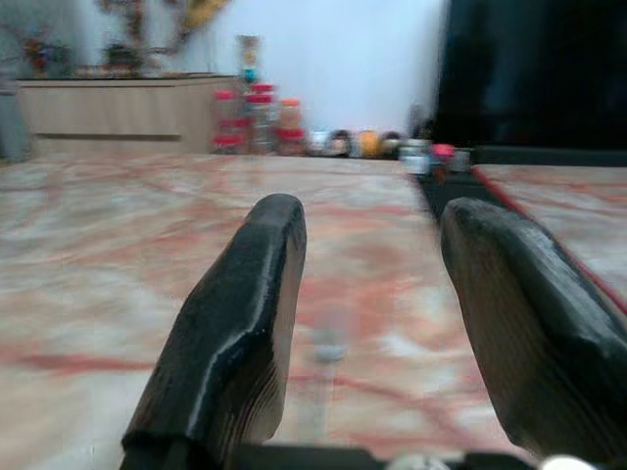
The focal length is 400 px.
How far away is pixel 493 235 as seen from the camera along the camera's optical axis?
0.239ft

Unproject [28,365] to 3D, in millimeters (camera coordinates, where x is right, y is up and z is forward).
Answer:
(-201, -96, 280)

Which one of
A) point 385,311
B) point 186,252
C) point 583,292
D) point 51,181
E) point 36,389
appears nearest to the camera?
point 583,292

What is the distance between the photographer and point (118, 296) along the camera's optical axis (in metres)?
0.36

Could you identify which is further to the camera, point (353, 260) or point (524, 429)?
point (353, 260)

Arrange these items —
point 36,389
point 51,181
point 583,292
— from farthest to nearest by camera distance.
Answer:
1. point 51,181
2. point 36,389
3. point 583,292

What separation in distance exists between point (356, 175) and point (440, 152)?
23.1 centimetres

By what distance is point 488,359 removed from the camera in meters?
0.07

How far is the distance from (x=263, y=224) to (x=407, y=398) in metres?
0.22

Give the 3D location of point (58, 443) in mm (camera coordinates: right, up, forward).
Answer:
(-144, -121, 224)

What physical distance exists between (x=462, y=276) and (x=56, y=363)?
303 millimetres

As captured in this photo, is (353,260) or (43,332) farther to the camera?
(353,260)

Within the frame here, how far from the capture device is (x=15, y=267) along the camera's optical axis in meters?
0.42

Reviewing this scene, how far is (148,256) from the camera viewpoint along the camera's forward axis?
0.44 meters

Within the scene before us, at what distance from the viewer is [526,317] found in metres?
0.06

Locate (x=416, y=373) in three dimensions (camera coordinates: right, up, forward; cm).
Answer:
(7.2, -10.0, 27.3)

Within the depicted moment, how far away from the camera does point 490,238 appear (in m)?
0.07

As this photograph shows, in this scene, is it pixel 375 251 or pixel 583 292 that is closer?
pixel 583 292

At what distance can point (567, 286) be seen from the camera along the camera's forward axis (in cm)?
6.1

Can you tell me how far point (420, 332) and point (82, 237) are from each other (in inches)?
16.41

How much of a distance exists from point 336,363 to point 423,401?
0.06 metres

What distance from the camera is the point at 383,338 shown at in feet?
1.02
